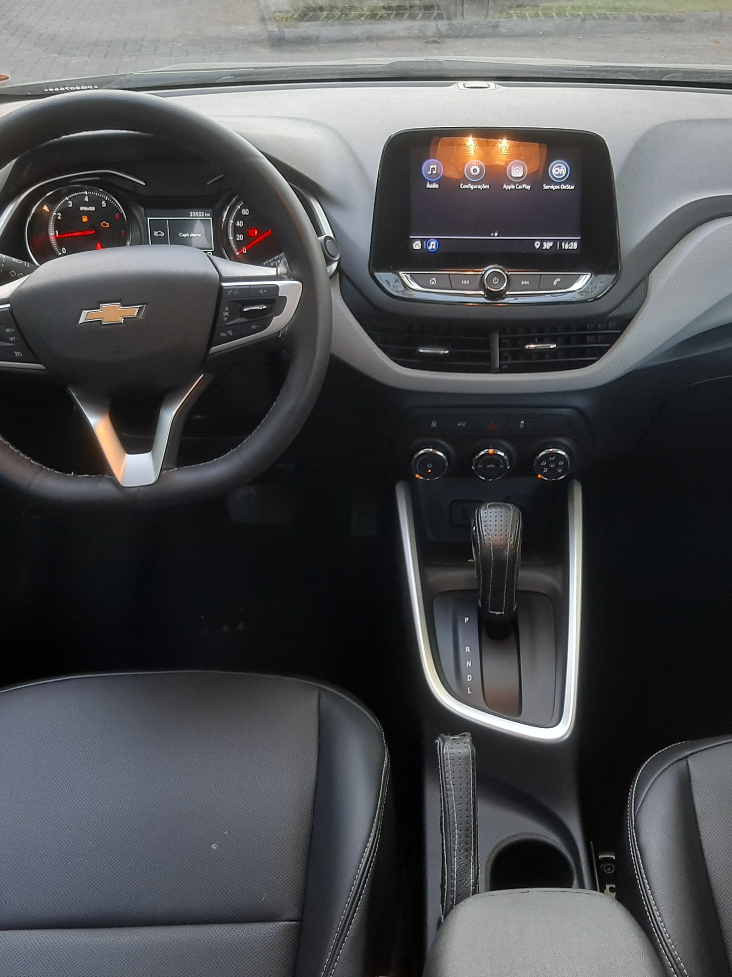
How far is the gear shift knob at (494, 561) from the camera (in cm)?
104.5
